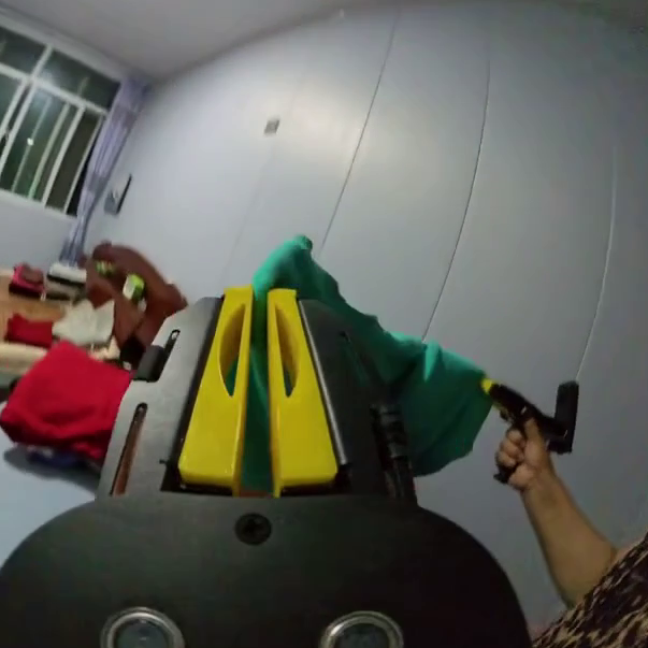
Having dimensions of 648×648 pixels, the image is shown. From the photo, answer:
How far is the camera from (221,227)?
184.6 cm

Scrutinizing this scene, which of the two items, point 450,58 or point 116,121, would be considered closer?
point 450,58

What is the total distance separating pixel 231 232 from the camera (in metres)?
1.80

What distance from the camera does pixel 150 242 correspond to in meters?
2.23

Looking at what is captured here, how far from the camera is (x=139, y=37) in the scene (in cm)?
187.3

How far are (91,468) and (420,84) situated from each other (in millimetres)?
2200

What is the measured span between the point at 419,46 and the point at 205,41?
2304 mm

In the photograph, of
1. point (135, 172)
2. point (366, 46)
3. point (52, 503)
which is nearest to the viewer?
point (52, 503)

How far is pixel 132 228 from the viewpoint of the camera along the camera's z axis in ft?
7.90

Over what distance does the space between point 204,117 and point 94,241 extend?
2.00 metres

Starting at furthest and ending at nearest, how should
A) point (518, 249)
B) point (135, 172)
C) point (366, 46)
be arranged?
1. point (135, 172)
2. point (366, 46)
3. point (518, 249)

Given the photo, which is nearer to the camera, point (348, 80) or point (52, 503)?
point (52, 503)

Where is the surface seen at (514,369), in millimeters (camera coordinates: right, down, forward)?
(732, 181, 1058)

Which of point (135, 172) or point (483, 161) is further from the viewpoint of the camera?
point (135, 172)

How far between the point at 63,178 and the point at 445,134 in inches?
154.85

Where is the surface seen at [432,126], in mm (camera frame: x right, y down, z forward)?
(592, -949, 1285)

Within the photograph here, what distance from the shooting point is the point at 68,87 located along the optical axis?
1.96 meters

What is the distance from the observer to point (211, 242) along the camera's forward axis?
187.7 centimetres

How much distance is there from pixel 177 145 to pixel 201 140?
35.6 centimetres

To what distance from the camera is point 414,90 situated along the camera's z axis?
1.34m

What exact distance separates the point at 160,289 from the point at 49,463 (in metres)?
1.75

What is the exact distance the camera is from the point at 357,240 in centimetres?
139.3

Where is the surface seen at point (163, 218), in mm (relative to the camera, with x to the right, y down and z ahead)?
(-1322, -882, 2182)
